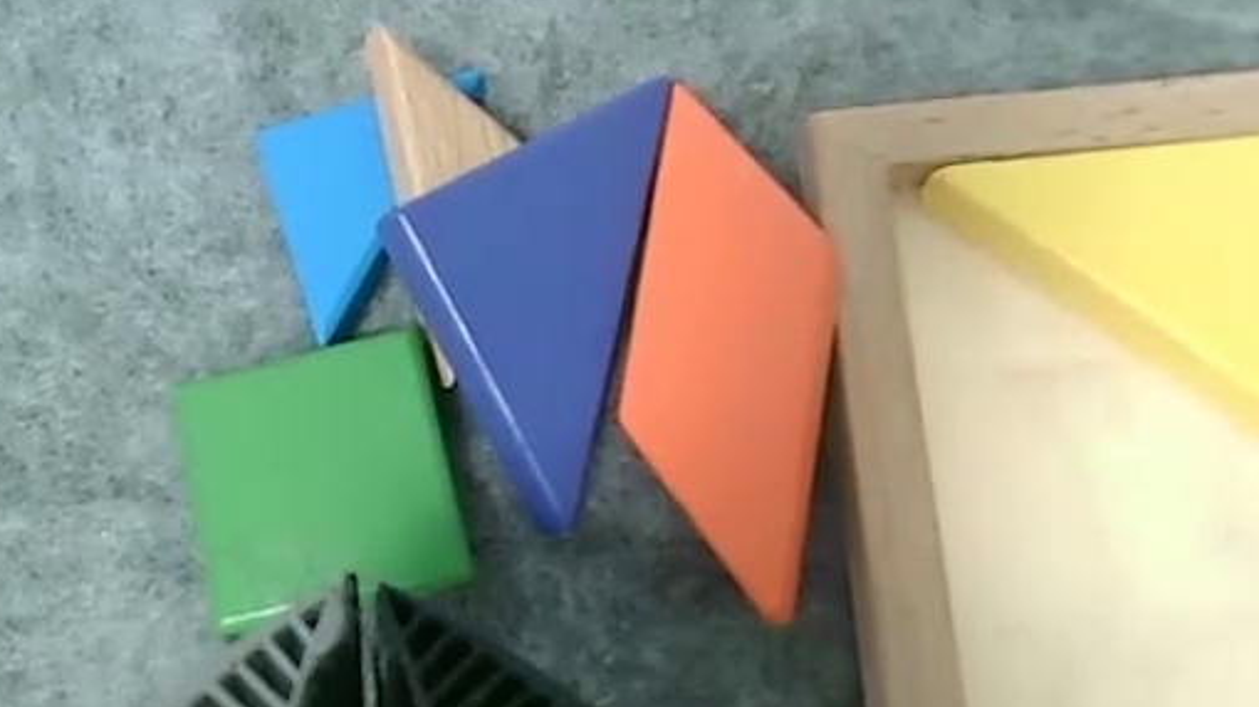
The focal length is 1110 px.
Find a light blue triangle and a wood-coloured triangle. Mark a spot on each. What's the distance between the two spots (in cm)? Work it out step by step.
Light blue triangle: pixel (327, 211), depth ≈ 15.7 cm
Wood-coloured triangle: pixel (431, 114), depth ≈ 14.8 cm
Difference across the image ≈ 1.8 cm
Depth difference = 15.7 - 14.8 = 0.9 cm
Total distance = √(difference across the image² + depth difference²) = √(1.8² + 0.9²) = 2.0 cm
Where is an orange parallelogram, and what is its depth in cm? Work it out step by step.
Position in the image: (725, 362)
Edges: (630, 341), (828, 368)
Size in the image = √((828 - 630)² + (368 - 341)²) = 200 px
Actual size ≈ 2.5 cm
Distance = focal length · actual size / size in the image = 1110 · 2.5 / 200 = 13.9 cm
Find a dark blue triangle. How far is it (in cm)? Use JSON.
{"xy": [540, 297], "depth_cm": 14.3}
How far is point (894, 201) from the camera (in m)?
0.15
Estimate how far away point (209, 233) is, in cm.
16.7
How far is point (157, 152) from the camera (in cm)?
17.1
